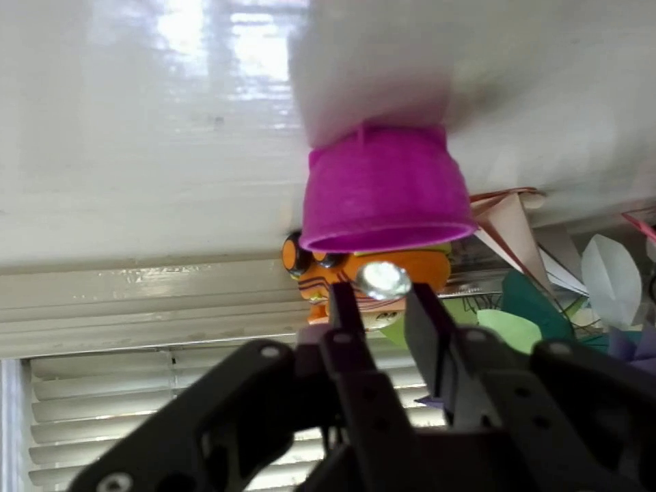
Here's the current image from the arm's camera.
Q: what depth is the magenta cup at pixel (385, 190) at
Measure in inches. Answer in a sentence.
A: In camera coordinates, the magenta cup at pixel (385, 190) has a depth of 5.8 inches.
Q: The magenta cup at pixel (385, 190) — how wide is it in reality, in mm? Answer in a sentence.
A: The estimated width of the magenta cup at pixel (385, 190) is 52 millimeters.
